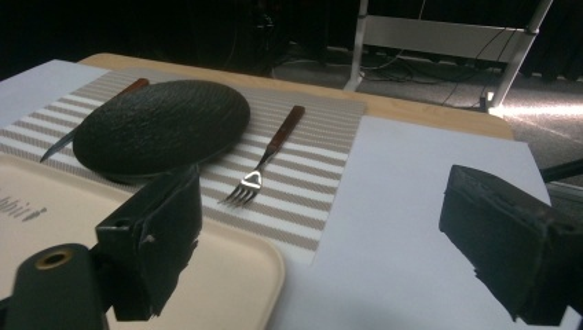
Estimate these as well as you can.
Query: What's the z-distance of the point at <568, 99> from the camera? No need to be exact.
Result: 64 inches
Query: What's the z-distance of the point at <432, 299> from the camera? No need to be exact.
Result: 9 inches
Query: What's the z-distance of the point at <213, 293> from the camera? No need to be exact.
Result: 9 inches
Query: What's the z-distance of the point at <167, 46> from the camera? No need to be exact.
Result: 60 inches
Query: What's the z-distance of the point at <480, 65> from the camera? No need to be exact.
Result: 74 inches
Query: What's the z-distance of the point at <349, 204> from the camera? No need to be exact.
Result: 12 inches
